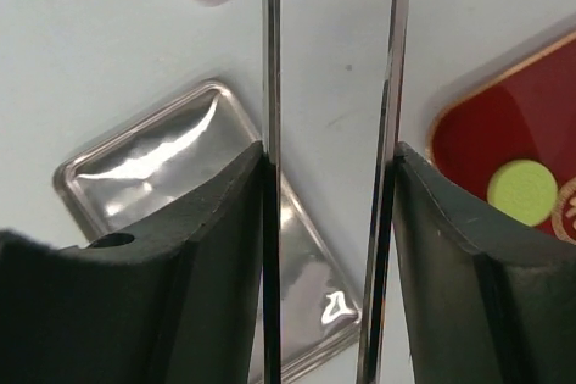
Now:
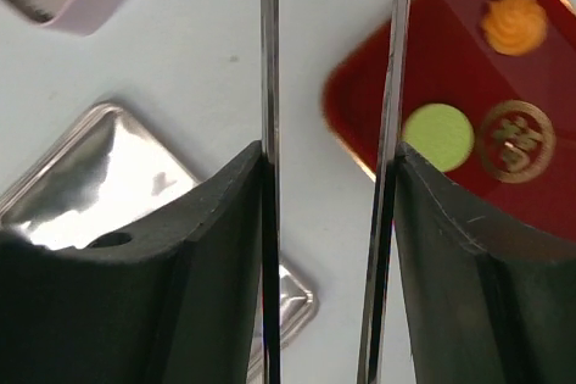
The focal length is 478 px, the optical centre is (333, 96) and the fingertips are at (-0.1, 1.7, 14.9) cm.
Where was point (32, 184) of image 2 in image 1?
[116, 143]
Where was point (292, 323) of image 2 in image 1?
[337, 337]
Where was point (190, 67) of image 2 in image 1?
[304, 65]
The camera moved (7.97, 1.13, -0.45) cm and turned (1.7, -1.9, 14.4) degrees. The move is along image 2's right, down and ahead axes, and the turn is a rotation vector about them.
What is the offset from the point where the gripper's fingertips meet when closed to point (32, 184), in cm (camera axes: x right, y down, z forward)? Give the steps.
Match in image 1: (116, 143)
Lens distortion: small
Corrected for the turn = (116, 143) rotated by (-1.7, 1.9, -14.4) degrees = (154, 207)
Disparity in x = 154 - 32 = 122 px
Pixels from centre = 154 - 333 = -179 px
Depth = (focal length * move right - pixels from centre * move ahead) / disparity = (478 * 7.97 - (-179) * (-0.45)) / 122 = (3809.66 - 80.55) / 122 = 3729.11 / 122 = 30.6 cm
Right of the camera: about -19.5 cm
Down from the camera: about 5.7 cm
From the fingertips = (right, down, depth) - fingertips = (-19.5, 5.7, 30.6) - (-0.1, 1.7, 14.9) = (-19.4, 4.0, 15.7) cm
If I closed now, would that point be between the fingertips? no
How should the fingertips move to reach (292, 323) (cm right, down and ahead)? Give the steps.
Match in image 1: (337, 337)
Lens distortion: small
Corrected for the turn = (337, 337) rotated by (-1.7, 1.9, -14.4) degrees = (416, 345)
Disparity in x = 416 - 292 = 124 px
Pixels from centre = 416 - 333 = 83 px
Depth = (focal length * move right - pixels from centre * move ahead) / disparity = (478 * 7.97 - 83 * (-0.45)) / 124 = (3809.66 - (-37.35)) / 124 = 3847.01 / 124 = 31.0 cm
Right of the camera: about -2.7 cm
Down from the camera: about 14.9 cm
From the fingertips = (right, down, depth) - fingertips = (-2.7, 14.9, 31.0) - (-0.1, 1.7, 14.9) = (-2.6, 13.2, 16.1) cm
If I closed now, would that point be between the fingertips? no
